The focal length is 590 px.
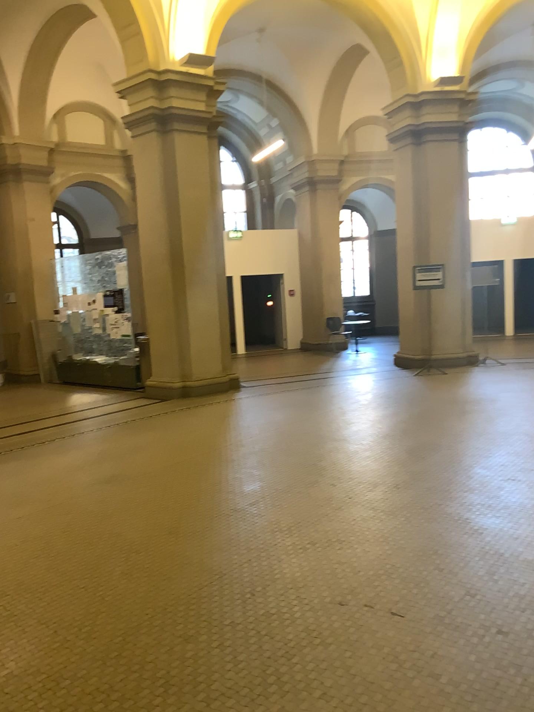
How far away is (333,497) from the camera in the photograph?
4.27 m

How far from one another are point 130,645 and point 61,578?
839 mm

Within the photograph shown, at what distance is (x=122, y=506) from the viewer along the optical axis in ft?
14.1

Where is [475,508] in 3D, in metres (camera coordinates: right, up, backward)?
(1.39, -1.06, -3.90)

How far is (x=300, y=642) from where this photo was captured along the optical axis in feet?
8.44

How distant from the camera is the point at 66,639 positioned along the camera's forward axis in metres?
2.68

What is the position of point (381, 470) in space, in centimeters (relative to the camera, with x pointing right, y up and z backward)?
(93, -99, -479)

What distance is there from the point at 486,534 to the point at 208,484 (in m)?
2.13

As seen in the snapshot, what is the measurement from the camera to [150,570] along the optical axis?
330 cm

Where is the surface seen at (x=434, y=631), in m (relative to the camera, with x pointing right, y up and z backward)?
(0.74, -1.24, -2.59)

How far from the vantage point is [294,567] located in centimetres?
326

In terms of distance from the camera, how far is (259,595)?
2.98m

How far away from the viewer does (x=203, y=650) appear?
2.56 m

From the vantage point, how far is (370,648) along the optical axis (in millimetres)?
2506
